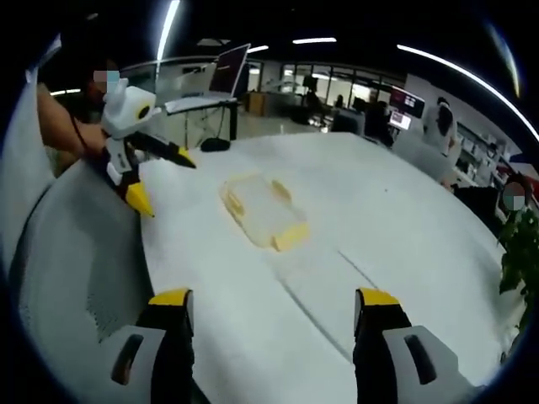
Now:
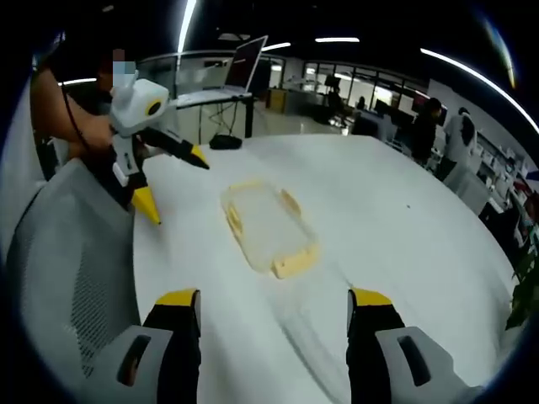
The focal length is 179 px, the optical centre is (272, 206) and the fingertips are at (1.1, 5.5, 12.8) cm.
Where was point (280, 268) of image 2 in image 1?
[278, 243]
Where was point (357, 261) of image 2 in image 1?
[345, 236]
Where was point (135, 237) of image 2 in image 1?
[142, 226]
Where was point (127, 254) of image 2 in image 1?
[137, 241]
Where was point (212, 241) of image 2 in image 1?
[216, 226]
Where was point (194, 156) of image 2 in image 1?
[182, 157]
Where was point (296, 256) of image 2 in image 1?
[291, 233]
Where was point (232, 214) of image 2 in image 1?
[233, 201]
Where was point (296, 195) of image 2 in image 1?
[287, 184]
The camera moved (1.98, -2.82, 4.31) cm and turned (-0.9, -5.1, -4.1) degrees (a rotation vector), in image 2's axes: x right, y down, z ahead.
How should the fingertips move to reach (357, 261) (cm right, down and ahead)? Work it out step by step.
In image 1: (345, 236)
Lens distortion: too large to triangulate
Estimated depth: about 24.5 cm
Right of the camera: about 13.2 cm
Down from the camera: about 8.5 cm
Offset = (right, down, depth) - fingertips = (13.2, 8.5, 24.5) - (1.1, 5.5, 12.8) = (12.1, 3.0, 11.7) cm
Between the fingers? no
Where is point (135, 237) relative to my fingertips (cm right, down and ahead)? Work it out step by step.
In image 1: (142, 226)
Lens distortion: too large to triangulate
Estimated depth: about 22.6 cm
Right of the camera: about -22.5 cm
Down from the camera: about 5.1 cm
Offset = (right, down, depth) - fingertips = (-22.5, 5.1, 22.6) - (1.1, 5.5, 12.8) = (-23.6, -0.4, 9.8) cm
Between the fingers? no
